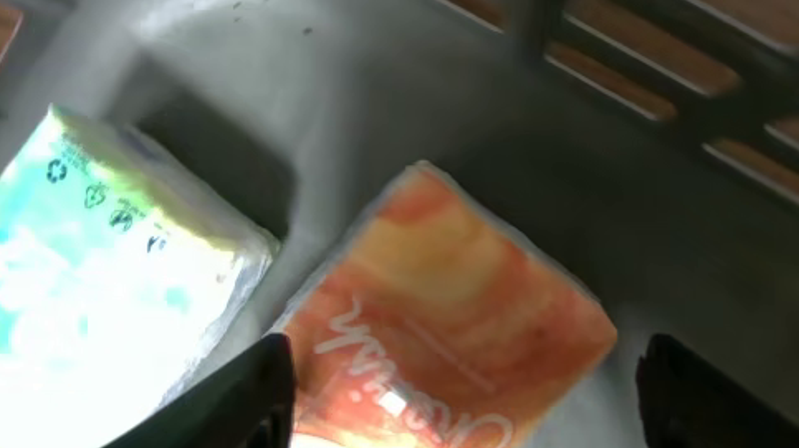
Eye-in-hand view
Would light from a torch held at the orange foil packet at (459, 316) have to travel left or right across the picture to reach the pale blue-green packet at (86, 266)? Left
Which appears later when sweeping across the photo from left to right, the pale blue-green packet at (86, 266) or the orange foil packet at (459, 316)? The orange foil packet
